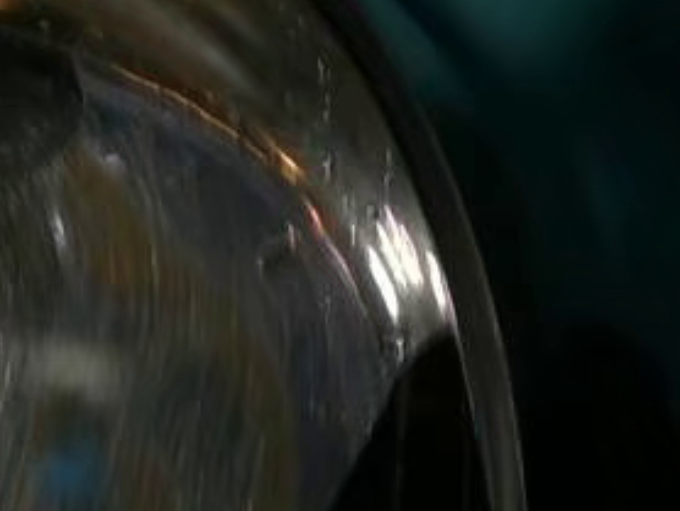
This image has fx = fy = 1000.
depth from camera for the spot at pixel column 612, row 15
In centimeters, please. about 14.1 cm
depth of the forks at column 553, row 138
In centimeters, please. not in this picture
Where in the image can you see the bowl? column 23, row 355
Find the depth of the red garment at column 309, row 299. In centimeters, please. not in view
